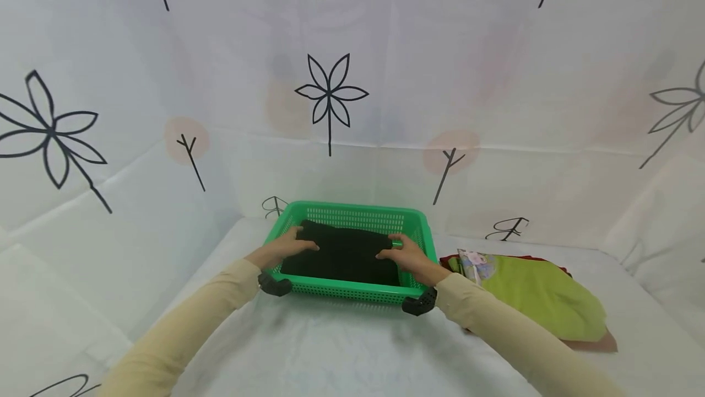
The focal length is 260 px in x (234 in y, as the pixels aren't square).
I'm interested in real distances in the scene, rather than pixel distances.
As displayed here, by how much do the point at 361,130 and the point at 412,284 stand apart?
1.261ft

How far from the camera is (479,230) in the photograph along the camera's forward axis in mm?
679

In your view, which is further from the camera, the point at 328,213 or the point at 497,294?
the point at 328,213

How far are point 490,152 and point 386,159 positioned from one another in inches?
8.34

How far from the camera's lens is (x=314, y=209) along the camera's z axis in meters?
0.691

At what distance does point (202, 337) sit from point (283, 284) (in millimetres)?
138

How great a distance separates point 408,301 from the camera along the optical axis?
41.0cm

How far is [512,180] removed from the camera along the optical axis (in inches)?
22.18

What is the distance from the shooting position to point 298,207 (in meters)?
0.678

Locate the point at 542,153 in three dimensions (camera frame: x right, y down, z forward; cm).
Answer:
(39.7, -9.8, 51.4)

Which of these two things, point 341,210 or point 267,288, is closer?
point 267,288

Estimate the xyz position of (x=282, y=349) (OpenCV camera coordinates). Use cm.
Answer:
(-10.7, 29.8, 46.0)

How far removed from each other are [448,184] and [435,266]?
0.253 m

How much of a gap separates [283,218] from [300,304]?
21.5 cm

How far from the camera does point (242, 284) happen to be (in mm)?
387

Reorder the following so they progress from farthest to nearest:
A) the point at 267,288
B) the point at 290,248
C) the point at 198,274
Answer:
the point at 198,274, the point at 290,248, the point at 267,288

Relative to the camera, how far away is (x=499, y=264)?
21.46 inches

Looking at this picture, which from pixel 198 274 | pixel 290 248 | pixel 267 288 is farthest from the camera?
pixel 198 274

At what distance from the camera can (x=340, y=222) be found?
2.235 feet

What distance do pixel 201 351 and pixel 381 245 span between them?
0.582 meters

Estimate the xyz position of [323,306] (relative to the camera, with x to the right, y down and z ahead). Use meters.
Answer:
(-0.041, 0.247, 0.531)

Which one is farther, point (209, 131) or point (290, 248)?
point (209, 131)

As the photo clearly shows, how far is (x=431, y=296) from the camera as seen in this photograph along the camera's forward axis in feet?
1.328
